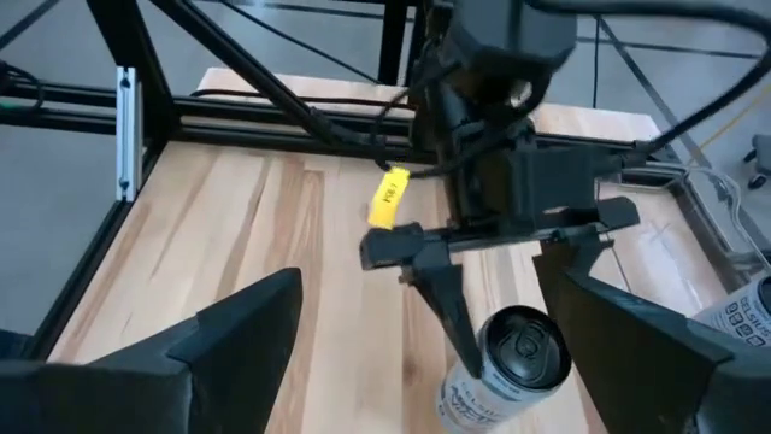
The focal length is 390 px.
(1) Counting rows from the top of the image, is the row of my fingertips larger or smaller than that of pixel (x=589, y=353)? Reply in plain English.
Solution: The row number is smaller for the fingertips.
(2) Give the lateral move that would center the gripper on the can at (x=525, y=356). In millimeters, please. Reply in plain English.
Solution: For the can at (x=525, y=356): 68 mm right.
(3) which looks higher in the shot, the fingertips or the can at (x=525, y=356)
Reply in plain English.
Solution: The fingertips are higher in the shot.
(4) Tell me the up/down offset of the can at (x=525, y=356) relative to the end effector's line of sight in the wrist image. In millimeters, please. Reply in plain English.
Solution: Go 103 mm down.
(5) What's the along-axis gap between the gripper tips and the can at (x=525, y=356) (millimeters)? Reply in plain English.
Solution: Approx. 94 mm.
